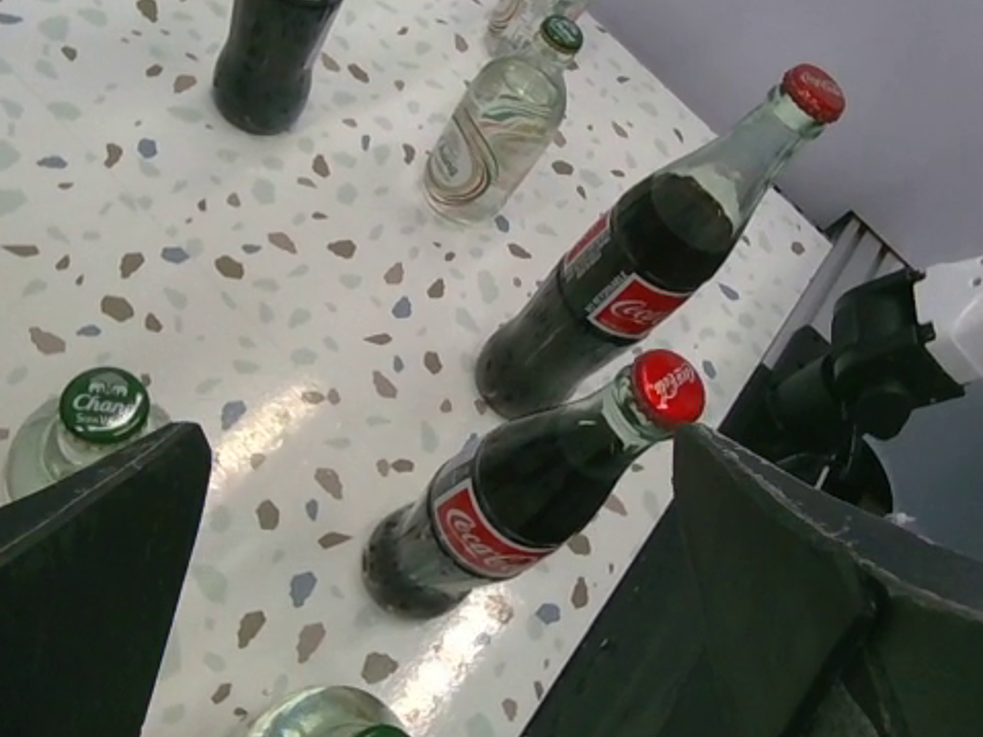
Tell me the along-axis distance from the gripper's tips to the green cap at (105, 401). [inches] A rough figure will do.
3 inches.
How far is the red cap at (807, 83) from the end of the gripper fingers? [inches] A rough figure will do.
10 inches.
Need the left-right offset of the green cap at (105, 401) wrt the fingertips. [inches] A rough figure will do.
4 inches to the left.
